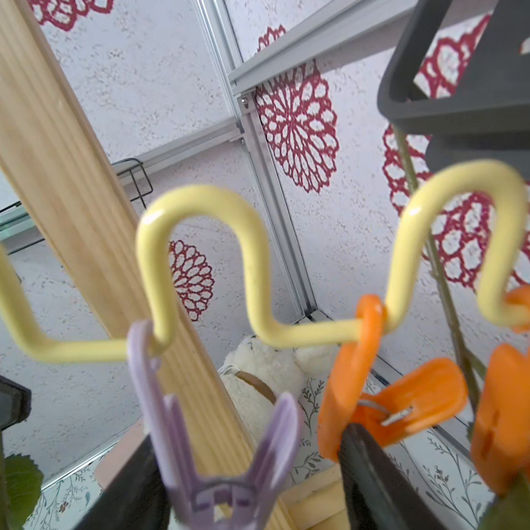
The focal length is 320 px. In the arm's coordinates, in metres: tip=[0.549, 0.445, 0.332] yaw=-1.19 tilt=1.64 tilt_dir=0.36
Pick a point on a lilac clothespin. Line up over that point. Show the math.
Lilac clothespin: pixel (250, 492)
Spot straight below the gripper: (259, 443)
Offset right in the picture: about -0.001 m
Offset up in the picture: about -0.014 m
Picture right, in the arm's axes = (cos(yaw), sin(yaw)) = (cos(-1.19), sin(-1.19)) = (0.372, -0.928)
Picture up, in the arm's axes = (-sin(yaw), cos(yaw)) = (0.928, 0.372)
Move = offset right * picture right + offset up * picture up = -0.001 * (0.372, -0.928) + (-0.014) * (0.928, 0.372) = (-0.013, -0.004) m
New position = tip + move = (0.549, 0.445) + (-0.013, -0.004) = (0.536, 0.441) m
Distance to move = sqrt((-0.013)^2 + (-0.004)^2) = 0.014 m
Lined up before the move (within 0.02 m)? 0.014 < 0.02, so yes
